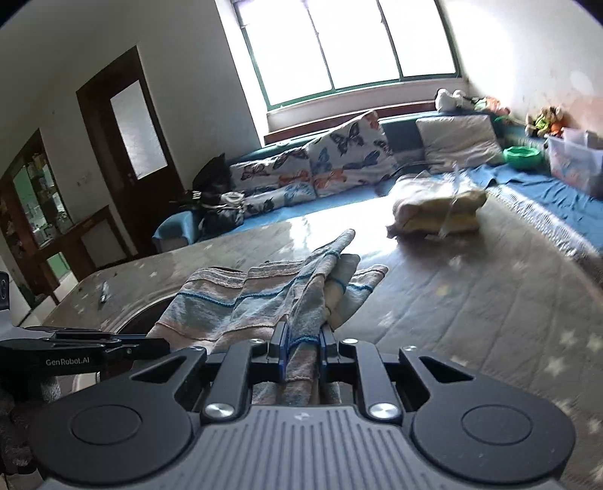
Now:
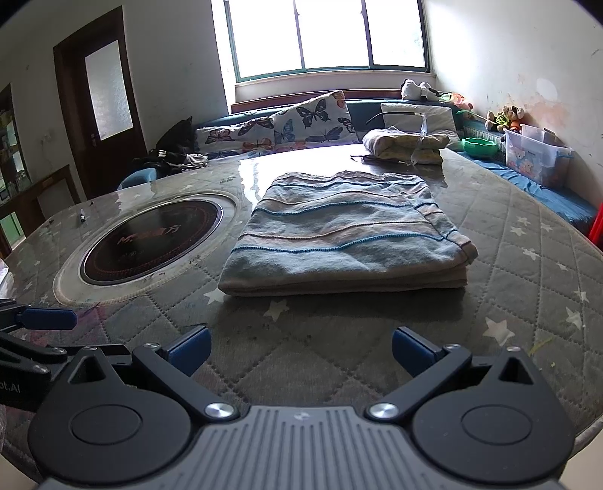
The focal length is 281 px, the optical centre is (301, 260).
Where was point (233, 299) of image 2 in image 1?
hidden
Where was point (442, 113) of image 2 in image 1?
[480, 122]
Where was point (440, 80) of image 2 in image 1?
[472, 85]
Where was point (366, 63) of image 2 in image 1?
[396, 76]
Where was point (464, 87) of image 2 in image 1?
[498, 89]
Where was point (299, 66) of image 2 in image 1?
[328, 87]
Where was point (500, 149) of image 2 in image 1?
[543, 157]
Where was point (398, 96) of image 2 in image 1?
[433, 109]
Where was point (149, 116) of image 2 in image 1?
[182, 154]
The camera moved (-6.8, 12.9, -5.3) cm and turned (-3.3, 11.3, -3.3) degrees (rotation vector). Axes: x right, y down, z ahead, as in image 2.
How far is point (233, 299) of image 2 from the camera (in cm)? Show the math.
Same point in image 1: hidden, so can't triangulate
Depth ≈ 23.2 cm
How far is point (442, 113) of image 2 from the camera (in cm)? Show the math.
Same point in image 1: (480, 122)
Lens distortion: too large to triangulate
Depth ≈ 176.5 cm
